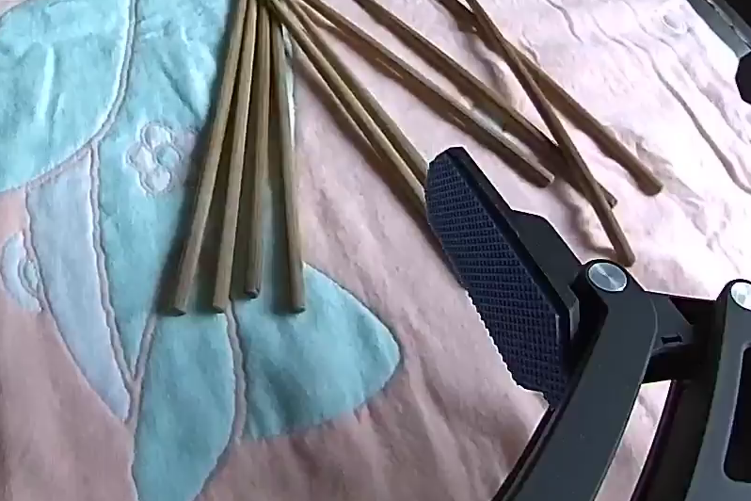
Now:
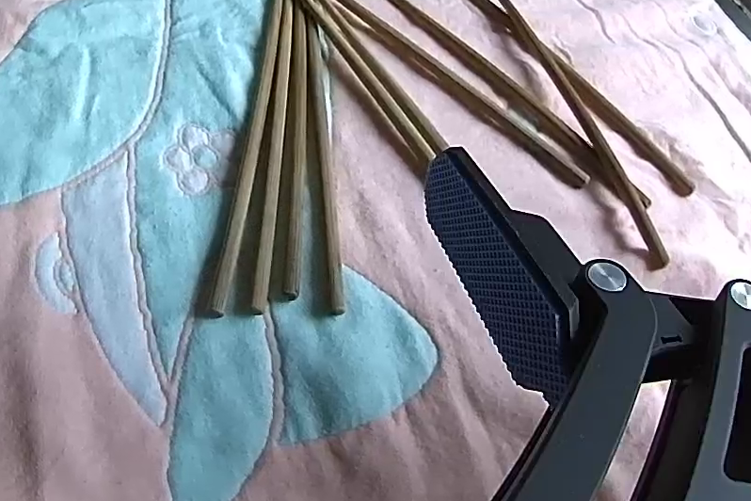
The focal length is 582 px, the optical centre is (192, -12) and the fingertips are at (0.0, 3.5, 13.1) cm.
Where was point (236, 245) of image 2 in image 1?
[198, 243]
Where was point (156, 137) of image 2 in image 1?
[119, 136]
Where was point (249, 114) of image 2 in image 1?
[212, 113]
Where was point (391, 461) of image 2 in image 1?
[355, 459]
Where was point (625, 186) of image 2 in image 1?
[590, 185]
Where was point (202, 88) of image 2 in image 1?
[166, 86]
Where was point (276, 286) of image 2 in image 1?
[237, 285]
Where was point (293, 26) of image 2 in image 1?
[256, 25]
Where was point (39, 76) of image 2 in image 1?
[4, 76]
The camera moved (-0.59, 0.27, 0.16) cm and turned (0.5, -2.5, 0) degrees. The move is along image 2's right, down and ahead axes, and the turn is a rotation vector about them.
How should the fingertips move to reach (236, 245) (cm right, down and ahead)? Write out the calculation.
In image 1: (198, 243)
Lens distortion: too large to triangulate
Estimated depth ≈ 21.9 cm
Right of the camera ≈ 1.8 cm
Down from the camera ≈ 10.4 cm
Offset = (right, down, depth) − fingertips = (1.8, 10.4, 21.9) − (0.0, 3.5, 13.1) = (1.8, 6.9, 8.8) cm
Between the fingers? no
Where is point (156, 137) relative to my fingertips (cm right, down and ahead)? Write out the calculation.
In image 1: (119, 136)
Lens distortion: too large to triangulate
Estimated depth ≈ 27.3 cm
Right of the camera = (x − centre x) × depth ÷ focal length = (156 − 192) × 27.3 ÷ 582 = -1.7 cm
Down from the camera = (y − centre y) × depth ÷ focal length = (137 − (-12)) × 27.3 ÷ 582 = 7.0 cm
Offset = (right, down, depth) − fingertips = (-1.7, 7.0, 27.3) − (0.0, 3.5, 13.1) = (-1.7, 3.5, 14.2) cm
Between the fingers? no
